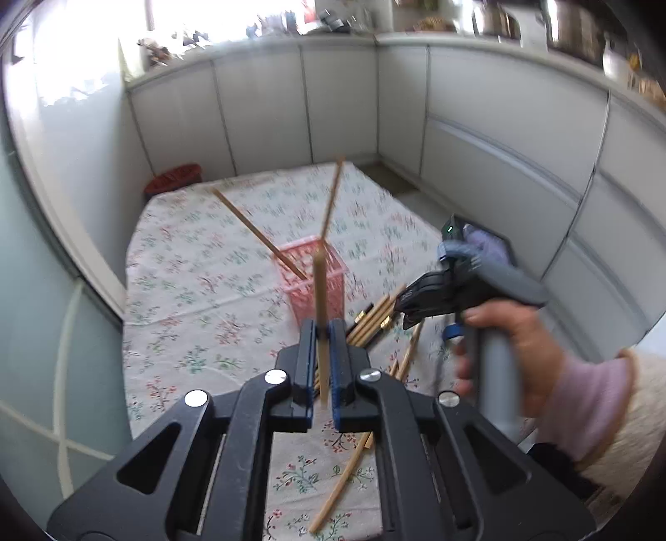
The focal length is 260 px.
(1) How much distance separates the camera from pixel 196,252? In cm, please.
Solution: 48
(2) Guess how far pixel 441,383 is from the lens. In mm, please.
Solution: 266
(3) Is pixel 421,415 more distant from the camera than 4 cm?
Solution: yes
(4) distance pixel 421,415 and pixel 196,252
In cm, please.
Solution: 50
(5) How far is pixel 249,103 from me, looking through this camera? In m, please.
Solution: 0.94
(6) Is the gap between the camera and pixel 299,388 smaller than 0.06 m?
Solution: no
